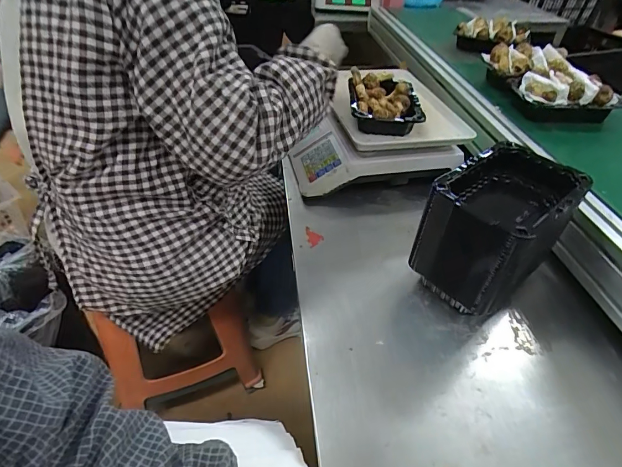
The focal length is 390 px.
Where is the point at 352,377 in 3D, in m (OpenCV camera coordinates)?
(0.049, 0.171, 0.465)

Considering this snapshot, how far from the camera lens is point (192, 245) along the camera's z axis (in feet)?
1.989

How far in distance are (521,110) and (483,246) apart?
0.432 meters

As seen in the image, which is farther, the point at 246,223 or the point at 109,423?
the point at 246,223

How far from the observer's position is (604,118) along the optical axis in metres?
0.740

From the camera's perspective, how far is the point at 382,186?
2.445ft

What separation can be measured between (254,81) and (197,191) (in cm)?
20.5

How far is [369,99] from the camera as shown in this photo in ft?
2.350

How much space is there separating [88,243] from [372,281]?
1.374 feet

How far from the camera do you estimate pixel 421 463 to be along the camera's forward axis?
39.3 cm

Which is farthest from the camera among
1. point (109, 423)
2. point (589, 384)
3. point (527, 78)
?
point (527, 78)

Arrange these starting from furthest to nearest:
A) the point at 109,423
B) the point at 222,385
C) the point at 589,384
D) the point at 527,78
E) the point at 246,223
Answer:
the point at 222,385, the point at 527,78, the point at 246,223, the point at 589,384, the point at 109,423

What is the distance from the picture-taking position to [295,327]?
43.10 inches

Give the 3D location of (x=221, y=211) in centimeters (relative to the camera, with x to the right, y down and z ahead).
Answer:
(-13.7, -3.4, 59.5)

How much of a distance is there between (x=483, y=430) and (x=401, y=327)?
0.478 ft

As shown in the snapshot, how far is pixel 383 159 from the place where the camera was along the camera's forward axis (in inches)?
27.18

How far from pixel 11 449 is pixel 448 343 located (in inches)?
17.69

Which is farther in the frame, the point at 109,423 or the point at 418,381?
the point at 418,381

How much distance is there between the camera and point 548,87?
2.429ft

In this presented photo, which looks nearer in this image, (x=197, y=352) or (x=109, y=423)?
(x=109, y=423)

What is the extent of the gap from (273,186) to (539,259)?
0.505 m

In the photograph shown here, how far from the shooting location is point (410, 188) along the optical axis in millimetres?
746

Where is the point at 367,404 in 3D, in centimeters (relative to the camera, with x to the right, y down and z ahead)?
(6.4, 19.3, 44.1)
